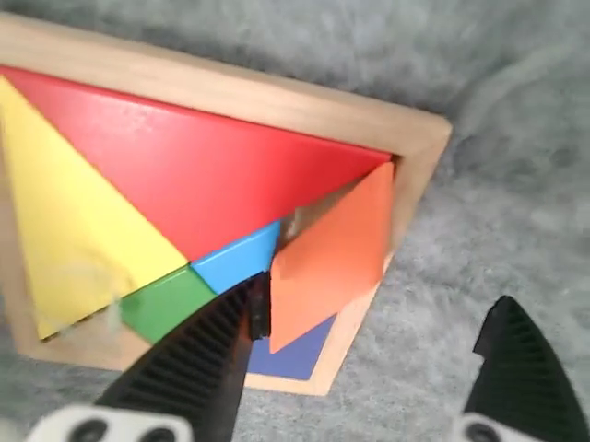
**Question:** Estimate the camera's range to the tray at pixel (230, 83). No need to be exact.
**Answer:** 10 cm

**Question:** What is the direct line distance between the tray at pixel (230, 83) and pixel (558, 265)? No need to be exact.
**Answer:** 12 cm

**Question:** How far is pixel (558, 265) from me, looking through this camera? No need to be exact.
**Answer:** 14 cm

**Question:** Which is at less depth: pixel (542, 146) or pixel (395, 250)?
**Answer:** pixel (542, 146)

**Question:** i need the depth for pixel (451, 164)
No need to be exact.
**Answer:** 12 cm

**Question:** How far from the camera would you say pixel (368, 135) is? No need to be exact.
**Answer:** 11 cm

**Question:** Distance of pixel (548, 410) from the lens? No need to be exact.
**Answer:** 8 cm

